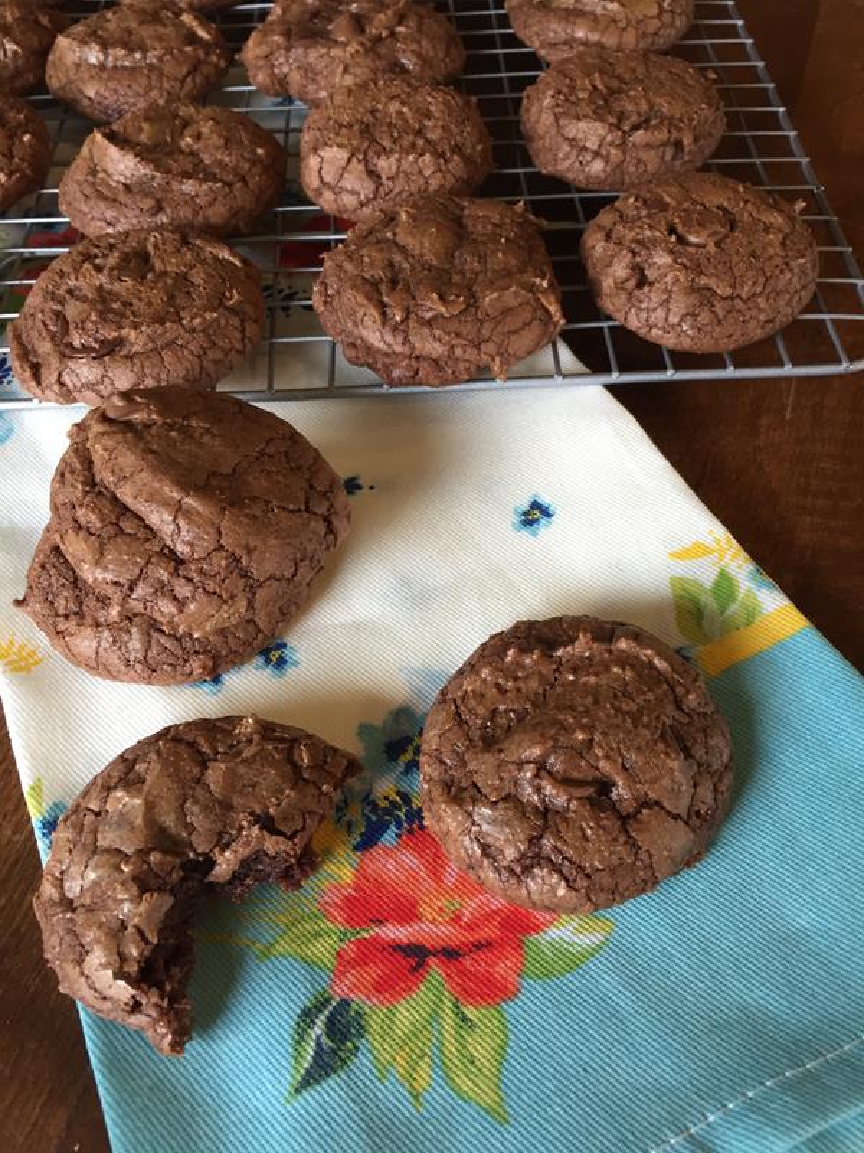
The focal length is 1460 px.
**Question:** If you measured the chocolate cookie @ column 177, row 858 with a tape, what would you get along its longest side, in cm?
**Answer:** Estimated 7.2 centimetres.

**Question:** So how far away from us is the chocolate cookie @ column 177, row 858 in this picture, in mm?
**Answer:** Roughly 299 millimetres.

